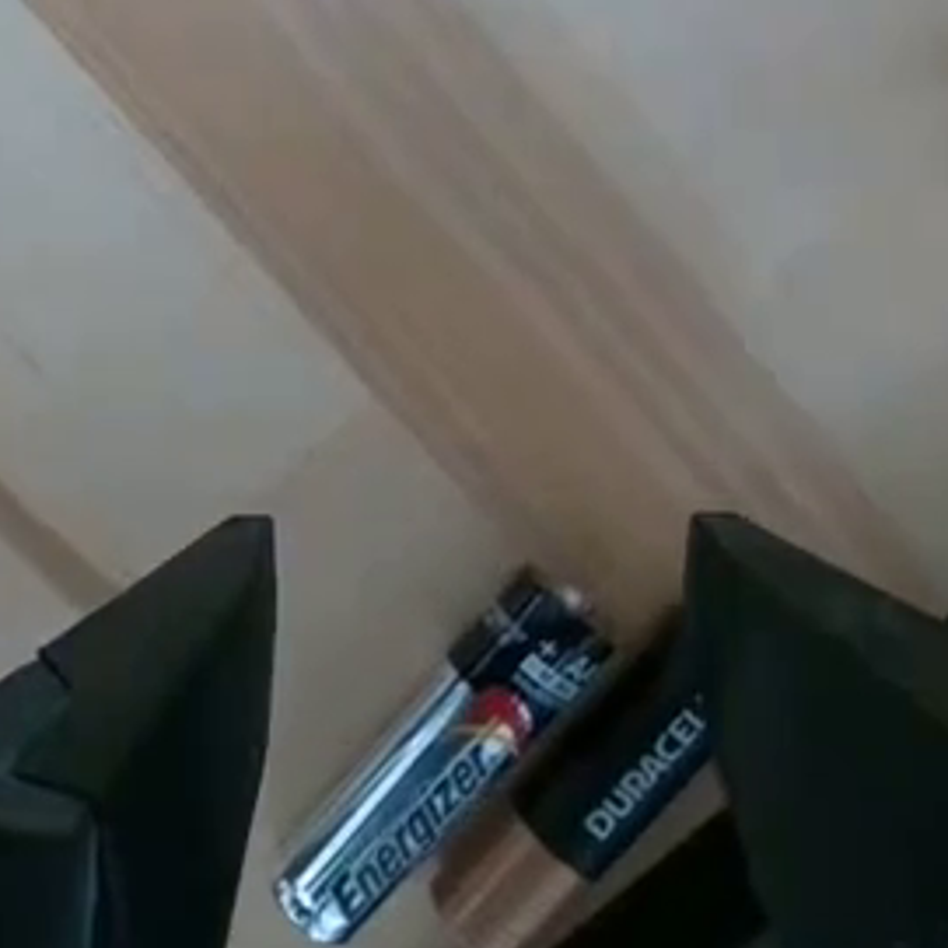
the silvery battery longest dimension (metres) ... 0.055
lens-to-silvery battery distance (metres) ... 0.137
width (the silvery battery) (metres) ... 0.013
